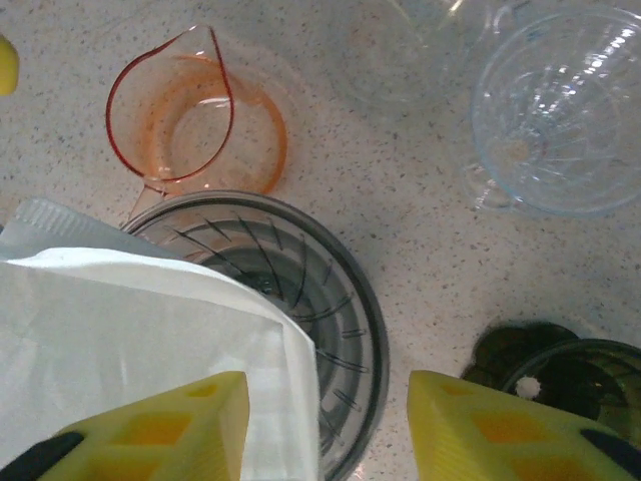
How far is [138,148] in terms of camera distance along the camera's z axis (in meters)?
0.306

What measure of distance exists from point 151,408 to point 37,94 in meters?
0.354

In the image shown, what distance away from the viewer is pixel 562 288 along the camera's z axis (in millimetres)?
272

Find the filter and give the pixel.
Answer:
(130, 331)

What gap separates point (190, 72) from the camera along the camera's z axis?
303 millimetres

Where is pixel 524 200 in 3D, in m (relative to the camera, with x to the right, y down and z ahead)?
(0.103, -0.022, 0.199)

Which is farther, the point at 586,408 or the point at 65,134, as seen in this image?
the point at 65,134

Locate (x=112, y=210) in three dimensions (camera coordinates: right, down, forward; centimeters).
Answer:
(-16.7, -2.7, 31.1)

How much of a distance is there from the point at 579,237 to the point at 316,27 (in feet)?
0.799

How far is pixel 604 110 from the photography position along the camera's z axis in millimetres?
226

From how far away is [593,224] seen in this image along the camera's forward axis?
0.270m

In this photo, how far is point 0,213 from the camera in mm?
321

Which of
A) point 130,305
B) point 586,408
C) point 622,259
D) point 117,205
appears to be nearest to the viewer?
point 130,305

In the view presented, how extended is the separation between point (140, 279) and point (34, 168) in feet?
0.951

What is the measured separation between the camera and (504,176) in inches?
7.86

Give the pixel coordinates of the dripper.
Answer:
(331, 301)

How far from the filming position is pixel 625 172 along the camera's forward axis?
203 millimetres

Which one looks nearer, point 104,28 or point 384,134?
point 384,134

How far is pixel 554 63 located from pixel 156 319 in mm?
240
